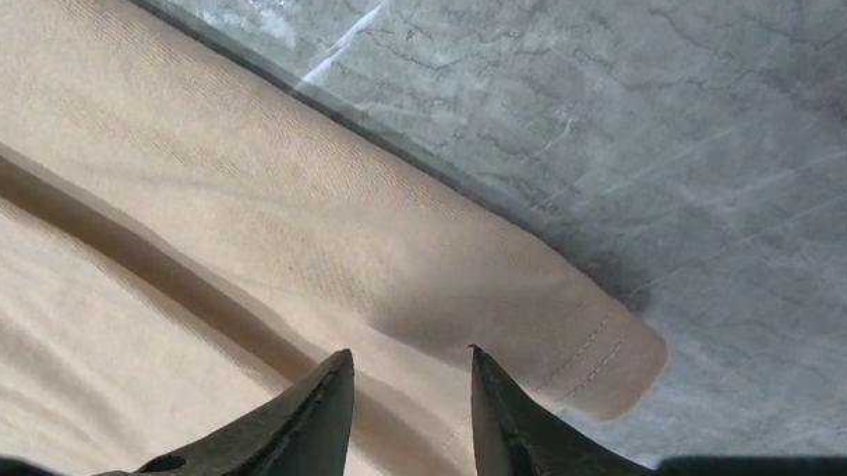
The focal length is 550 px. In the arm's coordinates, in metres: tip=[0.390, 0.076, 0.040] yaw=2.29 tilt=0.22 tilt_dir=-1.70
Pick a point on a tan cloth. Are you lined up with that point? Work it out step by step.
Tan cloth: at (187, 236)
Going straight down, the gripper lands at: (419, 325)
Error right in the image ≈ -0.067 m
Error up in the image ≈ 0.023 m
Image right, in the arm's axes = (cos(yaw), sin(yaw)) = (cos(2.29), sin(2.29)) = (-0.659, 0.752)
Image up, in the arm's axes = (-sin(yaw), cos(yaw)) = (-0.752, -0.659)
Move = error right × image right + error up × image up = -0.067 × (-0.659, 0.752) + 0.023 × (-0.752, -0.659) = (0.027, -0.066) m
Goal = tip + move = (0.390, 0.076) + (0.027, -0.066) = (0.417, 0.010) m
Length of the move = √(0.027² + (-0.066)²) = 0.071 m
Lined up (within 0.02 m)? 0.071 ≥ 0.02, so no
